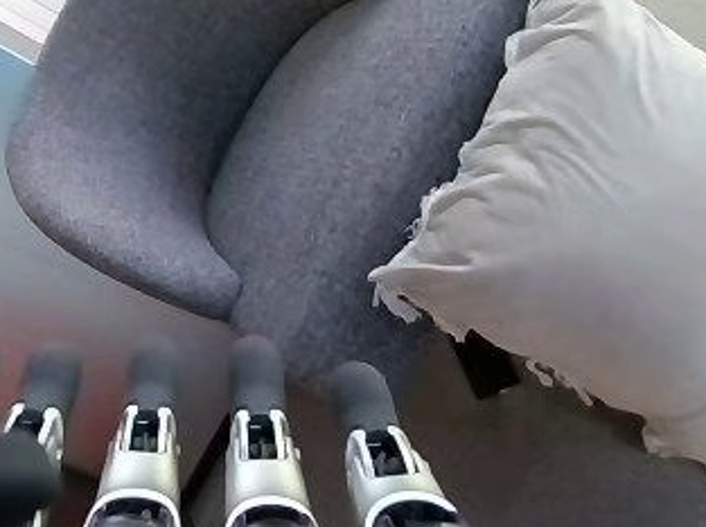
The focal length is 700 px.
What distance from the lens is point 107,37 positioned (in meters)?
1.198

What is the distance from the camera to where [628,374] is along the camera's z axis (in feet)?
2.511

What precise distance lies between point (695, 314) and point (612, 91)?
21.6cm

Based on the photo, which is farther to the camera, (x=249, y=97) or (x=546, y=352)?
(x=249, y=97)

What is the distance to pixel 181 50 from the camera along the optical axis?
1.224 metres

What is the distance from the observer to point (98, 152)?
3.714ft

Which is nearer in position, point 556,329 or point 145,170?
point 556,329

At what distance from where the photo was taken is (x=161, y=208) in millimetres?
1098

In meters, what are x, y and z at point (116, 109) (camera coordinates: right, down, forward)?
(-0.425, -0.282, 1.192)

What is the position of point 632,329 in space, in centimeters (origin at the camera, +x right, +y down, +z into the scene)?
(24.4, 5.7, 74.2)

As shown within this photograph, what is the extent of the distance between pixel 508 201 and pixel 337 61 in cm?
40.1

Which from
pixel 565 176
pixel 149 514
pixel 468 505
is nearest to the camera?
pixel 149 514

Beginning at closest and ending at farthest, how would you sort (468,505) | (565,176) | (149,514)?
(149,514), (565,176), (468,505)

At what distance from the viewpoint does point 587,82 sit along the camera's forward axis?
74.2cm

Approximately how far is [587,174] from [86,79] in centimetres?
86.7

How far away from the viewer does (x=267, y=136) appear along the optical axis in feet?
3.647

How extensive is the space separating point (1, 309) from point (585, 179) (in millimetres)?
1129

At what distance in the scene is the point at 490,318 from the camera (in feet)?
2.492

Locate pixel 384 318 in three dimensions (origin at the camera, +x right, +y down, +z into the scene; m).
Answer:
(0.029, 0.059, 0.814)

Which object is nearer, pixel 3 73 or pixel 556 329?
pixel 556 329

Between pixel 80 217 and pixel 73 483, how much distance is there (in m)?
0.792

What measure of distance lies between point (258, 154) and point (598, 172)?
53.3 centimetres

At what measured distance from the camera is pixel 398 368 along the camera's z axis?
843 mm
